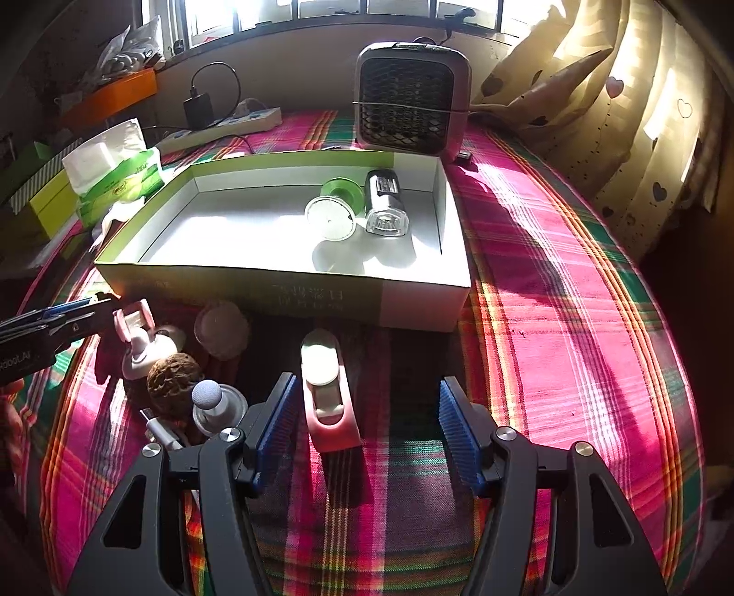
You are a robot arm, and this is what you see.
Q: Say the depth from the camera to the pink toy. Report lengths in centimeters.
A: 10.7
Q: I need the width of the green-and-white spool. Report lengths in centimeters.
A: 2.9
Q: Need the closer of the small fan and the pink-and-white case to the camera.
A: pink-and-white case
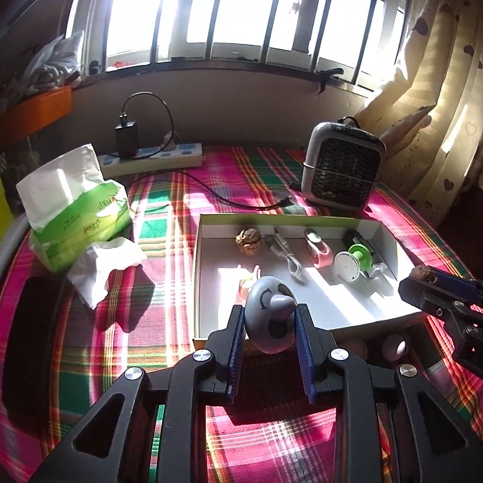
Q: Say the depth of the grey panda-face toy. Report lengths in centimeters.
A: 11.1
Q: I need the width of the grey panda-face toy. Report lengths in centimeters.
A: 2.4
